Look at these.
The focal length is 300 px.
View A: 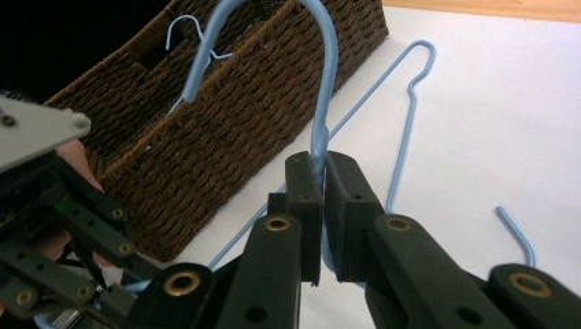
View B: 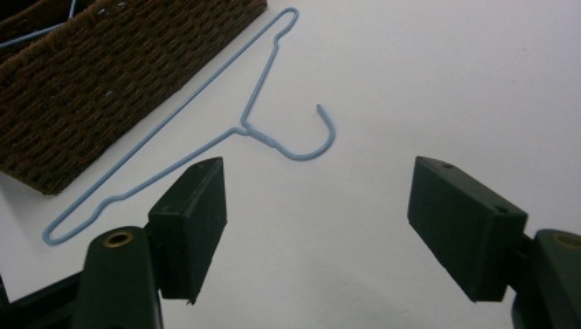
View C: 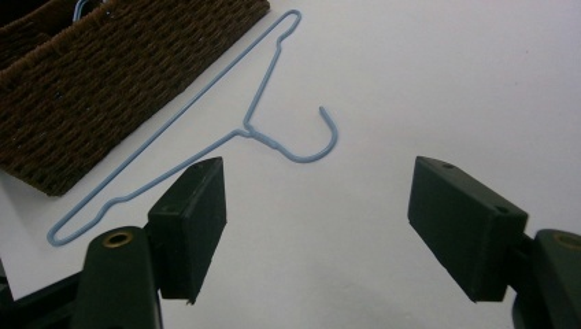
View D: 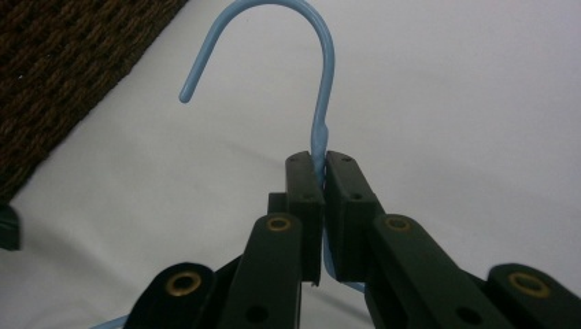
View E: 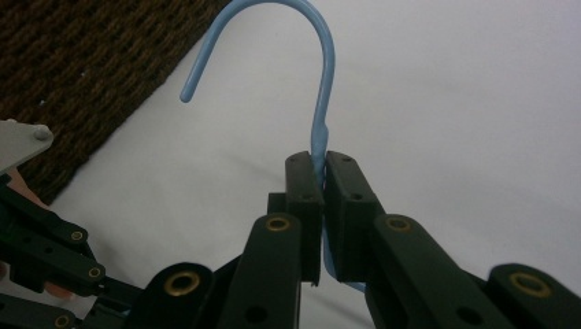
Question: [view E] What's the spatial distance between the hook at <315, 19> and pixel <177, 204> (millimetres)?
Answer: The distance separating the hook at <315, 19> and pixel <177, 204> is roughly 174 mm.

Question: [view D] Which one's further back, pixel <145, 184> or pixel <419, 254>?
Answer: Of the two, pixel <145, 184> and pixel <419, 254>, the farther is pixel <145, 184>.

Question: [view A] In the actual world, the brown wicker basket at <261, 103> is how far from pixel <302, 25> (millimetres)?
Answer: In the real scene, the brown wicker basket at <261, 103> and pixel <302, 25> are separated by 83 mm, point to point.

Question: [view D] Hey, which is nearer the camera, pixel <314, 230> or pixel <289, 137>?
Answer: Of pixel <289, 137> and pixel <314, 230>, the one nearer the lens is pixel <314, 230>.

